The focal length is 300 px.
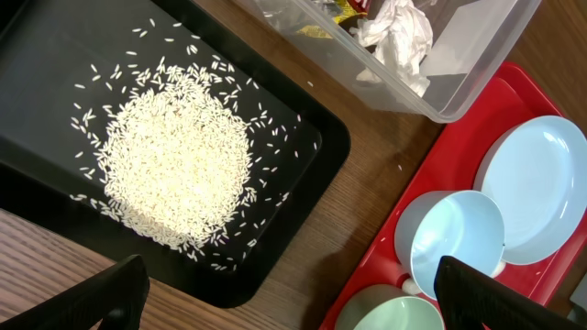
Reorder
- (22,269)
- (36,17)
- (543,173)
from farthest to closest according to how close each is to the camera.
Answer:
(543,173) > (22,269) > (36,17)

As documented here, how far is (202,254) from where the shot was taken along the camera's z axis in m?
0.27

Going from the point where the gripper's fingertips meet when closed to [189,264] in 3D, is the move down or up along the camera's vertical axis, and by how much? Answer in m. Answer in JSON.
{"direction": "down", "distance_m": 0.056}

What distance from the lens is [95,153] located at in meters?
0.23

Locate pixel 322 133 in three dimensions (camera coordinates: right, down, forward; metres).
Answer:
(0.026, -0.031, 0.283)

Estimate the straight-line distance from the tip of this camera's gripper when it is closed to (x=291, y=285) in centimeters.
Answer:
22.8

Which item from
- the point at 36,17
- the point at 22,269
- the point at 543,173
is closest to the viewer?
the point at 36,17

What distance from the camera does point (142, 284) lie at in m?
0.09

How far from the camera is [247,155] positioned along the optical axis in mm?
268

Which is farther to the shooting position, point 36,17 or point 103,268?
point 103,268

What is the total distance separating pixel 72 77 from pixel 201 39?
0.328ft

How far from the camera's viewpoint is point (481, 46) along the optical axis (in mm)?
227

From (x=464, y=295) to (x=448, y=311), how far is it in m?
0.01

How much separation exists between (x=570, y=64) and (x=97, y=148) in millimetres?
533

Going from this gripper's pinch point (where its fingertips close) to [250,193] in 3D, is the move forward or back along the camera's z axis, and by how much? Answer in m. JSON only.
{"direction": "forward", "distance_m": 0.180}

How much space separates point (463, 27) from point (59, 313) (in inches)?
12.39

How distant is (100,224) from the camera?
0.787 ft

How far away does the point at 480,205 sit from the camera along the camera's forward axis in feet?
1.04

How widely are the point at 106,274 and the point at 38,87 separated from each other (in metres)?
0.22

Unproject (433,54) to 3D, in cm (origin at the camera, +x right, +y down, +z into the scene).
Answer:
(12.7, -10.2, 27.0)

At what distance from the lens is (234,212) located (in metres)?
0.27

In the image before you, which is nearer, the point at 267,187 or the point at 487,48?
the point at 487,48

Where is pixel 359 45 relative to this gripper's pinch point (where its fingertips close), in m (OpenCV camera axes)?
(0.041, -0.108, 0.087)

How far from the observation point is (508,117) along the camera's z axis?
1.157 ft

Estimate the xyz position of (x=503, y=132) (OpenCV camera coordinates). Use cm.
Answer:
(25.1, -4.0, 35.4)

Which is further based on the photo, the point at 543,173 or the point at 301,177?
the point at 543,173

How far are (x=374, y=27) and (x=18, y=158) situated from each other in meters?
0.30
